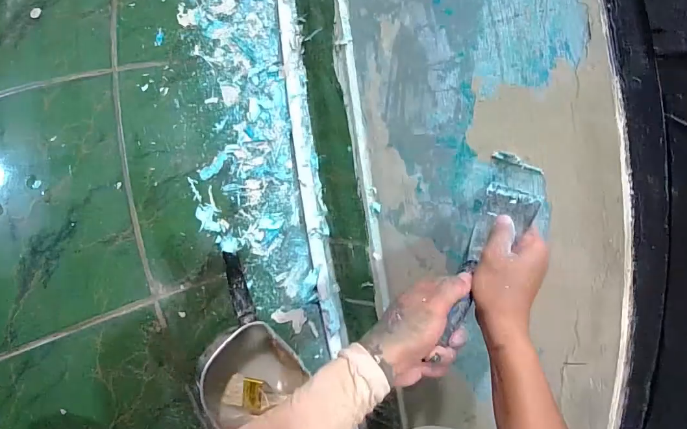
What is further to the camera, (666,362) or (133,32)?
(133,32)

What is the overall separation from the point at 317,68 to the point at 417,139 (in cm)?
23.2

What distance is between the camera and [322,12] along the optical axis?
571 millimetres

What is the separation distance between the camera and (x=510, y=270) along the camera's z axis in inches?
13.20

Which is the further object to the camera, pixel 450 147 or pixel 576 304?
pixel 450 147

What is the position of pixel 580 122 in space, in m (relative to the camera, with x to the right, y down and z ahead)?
(0.221, -0.092, 0.326)

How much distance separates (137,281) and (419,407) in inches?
18.92

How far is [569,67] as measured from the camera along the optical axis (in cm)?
32.0

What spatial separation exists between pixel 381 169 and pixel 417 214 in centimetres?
8.5

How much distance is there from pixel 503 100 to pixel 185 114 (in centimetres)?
40.7

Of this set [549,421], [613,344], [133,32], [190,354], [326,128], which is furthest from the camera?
[326,128]

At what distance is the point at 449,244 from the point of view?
19.28 inches

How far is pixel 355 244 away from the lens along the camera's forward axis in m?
0.628

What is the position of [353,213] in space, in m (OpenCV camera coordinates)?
(0.016, -0.002, 0.611)

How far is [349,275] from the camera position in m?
0.649

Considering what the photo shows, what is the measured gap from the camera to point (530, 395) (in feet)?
0.989

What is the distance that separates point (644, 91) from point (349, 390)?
1.237 feet

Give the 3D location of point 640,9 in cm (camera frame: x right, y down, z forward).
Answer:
(26.4, -20.1, 25.9)

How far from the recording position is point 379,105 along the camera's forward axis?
0.531 metres

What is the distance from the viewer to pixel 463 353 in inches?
20.14

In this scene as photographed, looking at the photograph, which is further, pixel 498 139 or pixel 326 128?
pixel 326 128

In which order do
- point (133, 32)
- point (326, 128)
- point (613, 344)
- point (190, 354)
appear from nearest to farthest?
1. point (613, 344)
2. point (133, 32)
3. point (190, 354)
4. point (326, 128)

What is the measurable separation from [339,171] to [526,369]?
1.338 ft
